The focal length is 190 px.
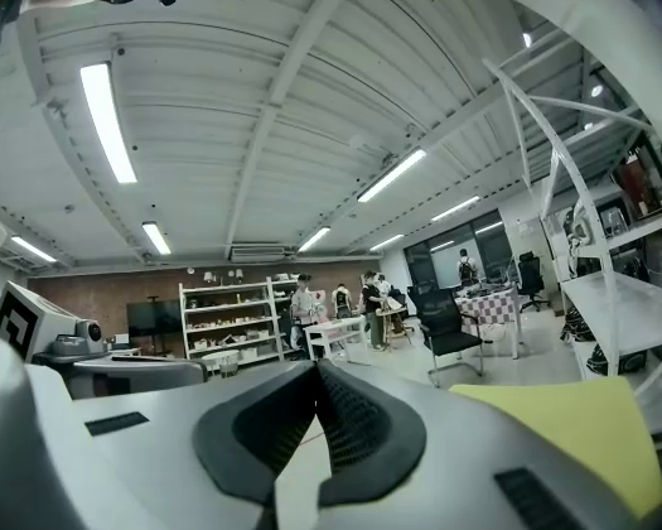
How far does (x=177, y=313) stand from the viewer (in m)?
3.356

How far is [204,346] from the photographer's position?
318.6 centimetres

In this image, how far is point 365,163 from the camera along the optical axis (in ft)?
8.385

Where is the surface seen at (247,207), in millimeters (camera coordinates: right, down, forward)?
(-1396, -977, 2978)

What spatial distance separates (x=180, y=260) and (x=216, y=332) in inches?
77.07

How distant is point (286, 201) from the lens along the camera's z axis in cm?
308.8

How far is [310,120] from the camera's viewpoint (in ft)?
5.560

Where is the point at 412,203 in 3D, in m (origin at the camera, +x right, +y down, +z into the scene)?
(1.894, -1.403, 4.142)

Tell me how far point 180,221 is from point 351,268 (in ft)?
15.721

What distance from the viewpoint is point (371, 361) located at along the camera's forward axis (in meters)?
2.964

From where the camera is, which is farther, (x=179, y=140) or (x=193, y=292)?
(x=193, y=292)

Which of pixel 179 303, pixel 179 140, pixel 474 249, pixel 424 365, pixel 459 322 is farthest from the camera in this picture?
pixel 474 249

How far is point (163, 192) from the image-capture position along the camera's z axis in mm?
1955

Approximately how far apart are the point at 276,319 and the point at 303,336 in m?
1.459

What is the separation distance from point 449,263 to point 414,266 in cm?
100.7

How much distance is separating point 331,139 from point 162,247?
316.5 centimetres

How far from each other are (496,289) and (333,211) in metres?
3.037

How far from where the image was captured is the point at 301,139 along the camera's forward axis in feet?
6.298

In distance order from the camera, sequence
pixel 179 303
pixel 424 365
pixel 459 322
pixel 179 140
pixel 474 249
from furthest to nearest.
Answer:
pixel 474 249
pixel 179 303
pixel 424 365
pixel 459 322
pixel 179 140

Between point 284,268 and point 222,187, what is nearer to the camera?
point 222,187

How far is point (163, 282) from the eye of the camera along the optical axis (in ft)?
11.305

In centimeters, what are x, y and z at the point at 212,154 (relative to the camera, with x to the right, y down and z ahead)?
(-130.7, -124.6, 173.6)

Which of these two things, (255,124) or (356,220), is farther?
(356,220)
